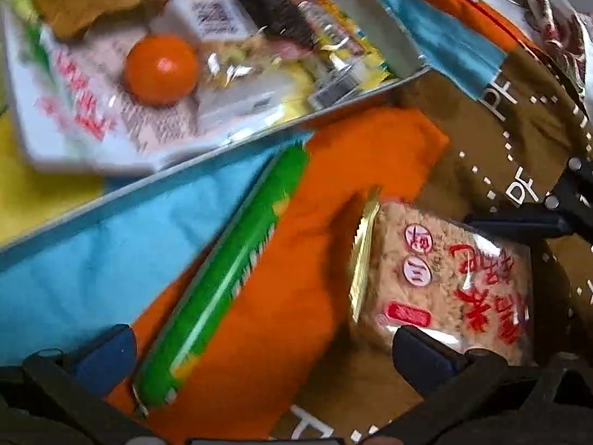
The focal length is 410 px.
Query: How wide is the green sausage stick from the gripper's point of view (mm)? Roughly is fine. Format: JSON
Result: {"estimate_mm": 19}
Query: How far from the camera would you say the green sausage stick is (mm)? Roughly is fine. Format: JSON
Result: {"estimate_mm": 167}
